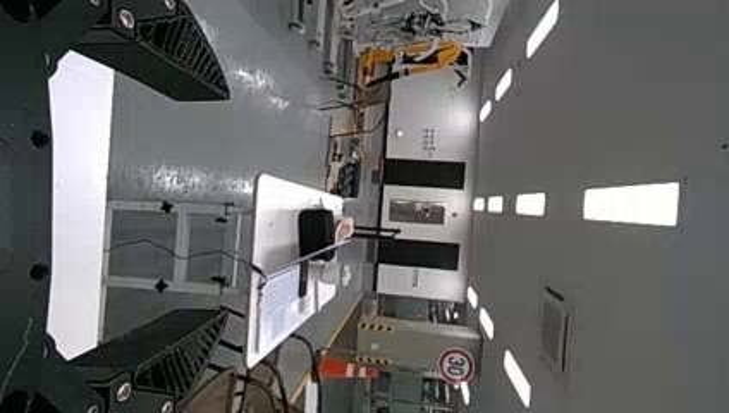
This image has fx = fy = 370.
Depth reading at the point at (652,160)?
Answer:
8.2 ft.
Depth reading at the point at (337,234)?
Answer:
6.8 ft.
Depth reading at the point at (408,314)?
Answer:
31.9 ft.
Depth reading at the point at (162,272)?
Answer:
5.8 ft.
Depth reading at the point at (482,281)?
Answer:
26.4 ft.
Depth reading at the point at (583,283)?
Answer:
11.0 ft.
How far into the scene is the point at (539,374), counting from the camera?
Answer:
14.1 ft.
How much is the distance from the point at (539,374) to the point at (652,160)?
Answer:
9.5 ft.
